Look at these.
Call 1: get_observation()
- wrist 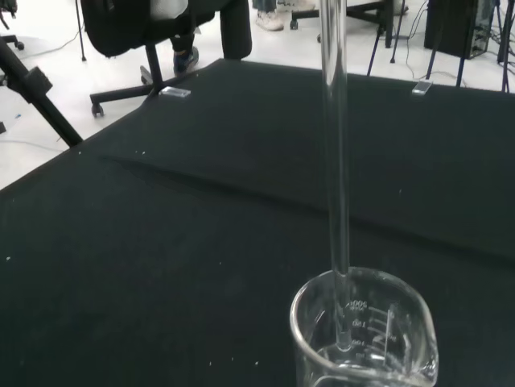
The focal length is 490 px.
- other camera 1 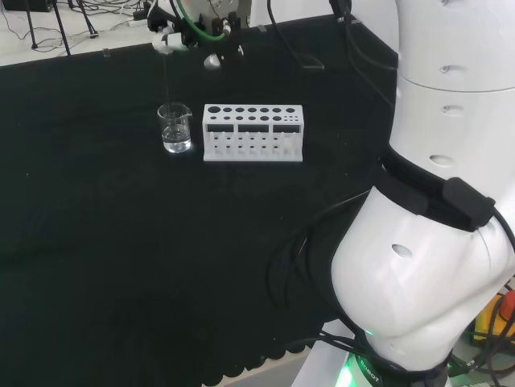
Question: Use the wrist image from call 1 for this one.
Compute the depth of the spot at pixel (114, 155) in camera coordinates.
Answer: about 22.5 inches

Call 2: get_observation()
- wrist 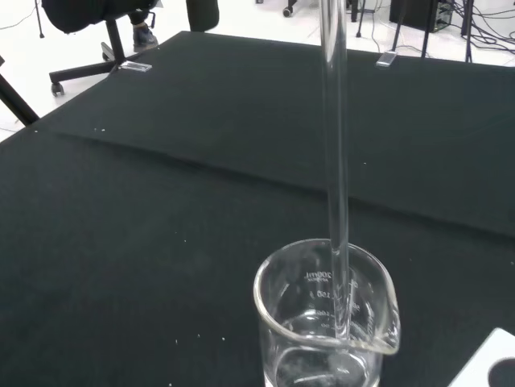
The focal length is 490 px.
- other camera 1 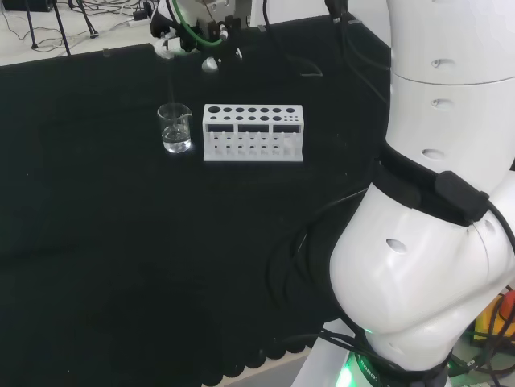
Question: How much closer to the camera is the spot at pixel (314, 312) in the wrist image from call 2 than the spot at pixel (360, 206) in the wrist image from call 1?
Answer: 7.3 inches

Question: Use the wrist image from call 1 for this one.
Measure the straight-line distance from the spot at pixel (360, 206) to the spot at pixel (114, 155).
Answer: about 11.5 inches

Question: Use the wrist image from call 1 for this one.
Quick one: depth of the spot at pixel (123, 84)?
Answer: about 98.8 inches

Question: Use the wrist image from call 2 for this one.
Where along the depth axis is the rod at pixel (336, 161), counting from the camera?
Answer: about 18.7 inches

